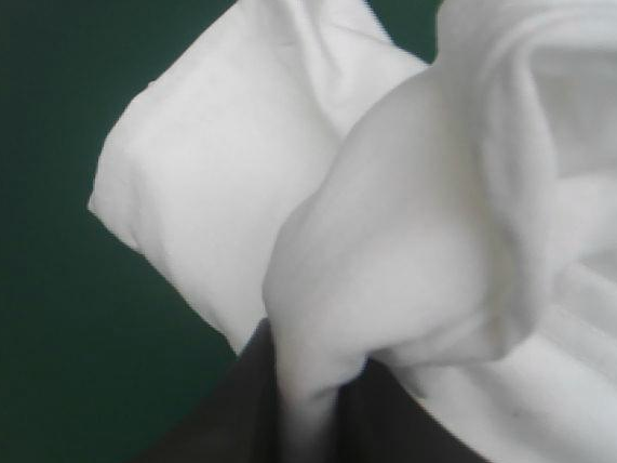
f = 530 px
- Depth check: which is nearer the camera, the surface at <424, 446> or the surface at <594, 107>?
A: the surface at <594, 107>
B: the surface at <424, 446>
- B: the surface at <424, 446>
- How far does the camera sit from the surface at <419, 462>?
A: 7 centimeters
B: 4 centimeters
- A: 7 centimeters
- Identify whichever of the surface at <499, 384> and the surface at <380, 392> lies farther from the camera.
A: the surface at <380, 392>
B: the surface at <499, 384>
- B: the surface at <499, 384>
- How far does the camera sit from the surface at <166, 401>?
A: 7 centimeters
B: 4 centimeters
C: 12 centimeters
D: 22 centimeters
- D: 22 centimeters
- Determine the distance from the surface at <594, 107> to the surface at <419, 462>.
A: 20 centimeters
B: 9 centimeters
- B: 9 centimeters
- How far away does the surface at <572, 157> sit from the point where this was shot?
A: 20 centimeters
B: 8 centimeters
C: 13 centimeters
- C: 13 centimeters
